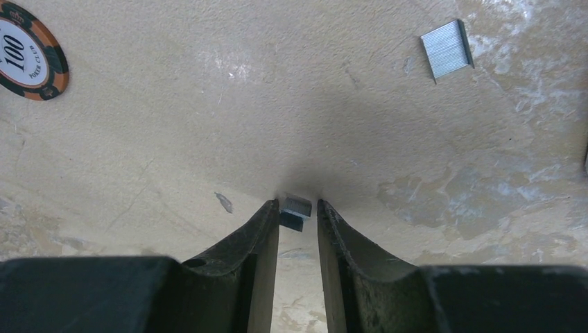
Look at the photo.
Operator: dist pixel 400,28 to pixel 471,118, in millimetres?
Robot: Around 45 mm.
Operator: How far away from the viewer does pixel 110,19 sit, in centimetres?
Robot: 11.2 cm from the camera.
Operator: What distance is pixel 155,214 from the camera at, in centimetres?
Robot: Around 17.1 cm.
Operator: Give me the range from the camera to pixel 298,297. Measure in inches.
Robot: About 7.8 in from the camera.
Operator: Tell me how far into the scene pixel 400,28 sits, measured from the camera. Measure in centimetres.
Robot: Roughly 10.0 cm.
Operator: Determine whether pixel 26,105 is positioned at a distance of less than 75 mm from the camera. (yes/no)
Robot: no
